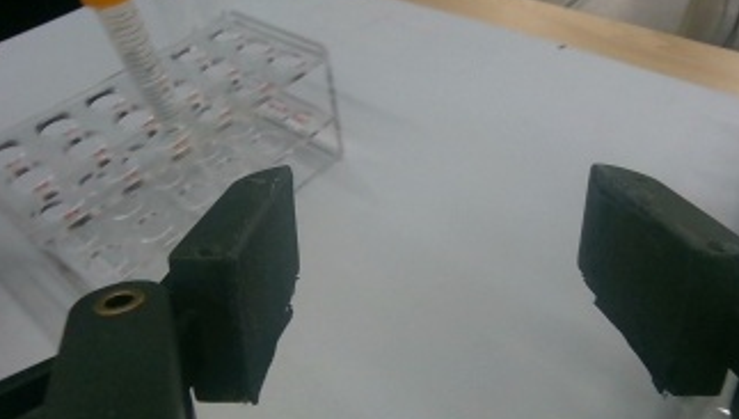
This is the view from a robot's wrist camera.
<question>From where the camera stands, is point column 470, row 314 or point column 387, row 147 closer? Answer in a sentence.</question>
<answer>Point column 470, row 314 is closest.</answer>
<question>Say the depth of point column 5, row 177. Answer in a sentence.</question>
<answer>The camera is 212 mm from point column 5, row 177.</answer>
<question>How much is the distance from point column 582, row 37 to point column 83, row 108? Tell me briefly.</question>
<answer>Looks like 374 mm.</answer>
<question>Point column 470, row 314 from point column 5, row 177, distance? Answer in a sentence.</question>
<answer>They're about 204 mm apart.</answer>
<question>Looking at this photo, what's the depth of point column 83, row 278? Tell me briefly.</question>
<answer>207 mm from the camera.</answer>
